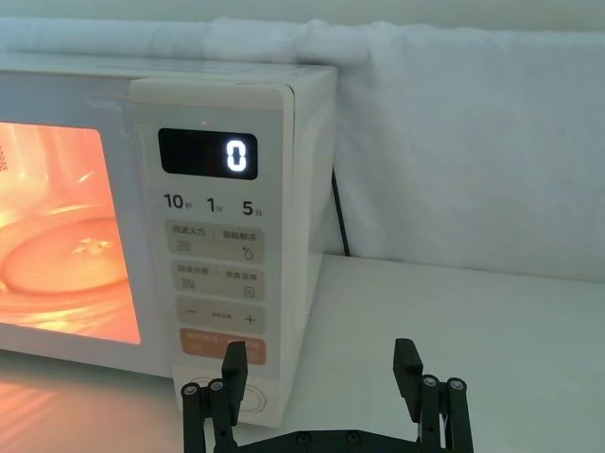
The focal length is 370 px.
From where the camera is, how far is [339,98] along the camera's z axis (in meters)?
0.440

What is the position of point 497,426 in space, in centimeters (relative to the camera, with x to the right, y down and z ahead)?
(15.9, 16.1, 30.0)

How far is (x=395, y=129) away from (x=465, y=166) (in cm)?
9.7

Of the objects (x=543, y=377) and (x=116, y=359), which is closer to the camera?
(x=116, y=359)

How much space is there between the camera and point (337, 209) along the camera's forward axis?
50.9cm

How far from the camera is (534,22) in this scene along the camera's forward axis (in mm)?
408

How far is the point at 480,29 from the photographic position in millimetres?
401

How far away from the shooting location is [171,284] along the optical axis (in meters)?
0.230

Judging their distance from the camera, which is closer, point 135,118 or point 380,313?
point 135,118

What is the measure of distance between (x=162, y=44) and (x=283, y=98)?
35.4 centimetres

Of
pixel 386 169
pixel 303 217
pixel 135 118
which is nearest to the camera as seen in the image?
pixel 135 118

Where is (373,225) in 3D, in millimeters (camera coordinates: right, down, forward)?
(98, -5, 509)

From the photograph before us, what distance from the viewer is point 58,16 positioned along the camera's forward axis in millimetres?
490

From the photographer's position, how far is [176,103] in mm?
181

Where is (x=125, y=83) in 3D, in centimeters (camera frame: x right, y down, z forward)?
(-8.7, -7.2, 18.3)

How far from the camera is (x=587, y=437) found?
0.294m

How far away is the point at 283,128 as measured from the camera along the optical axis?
0.588 ft

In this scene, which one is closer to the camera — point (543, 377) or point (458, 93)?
point (543, 377)

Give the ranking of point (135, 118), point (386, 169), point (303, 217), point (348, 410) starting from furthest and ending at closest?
point (386, 169)
point (348, 410)
point (303, 217)
point (135, 118)

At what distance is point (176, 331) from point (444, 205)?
0.366 metres

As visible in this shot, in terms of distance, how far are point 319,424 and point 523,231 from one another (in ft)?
1.171

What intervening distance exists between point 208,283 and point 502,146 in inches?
15.00

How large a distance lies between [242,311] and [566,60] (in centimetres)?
41.8
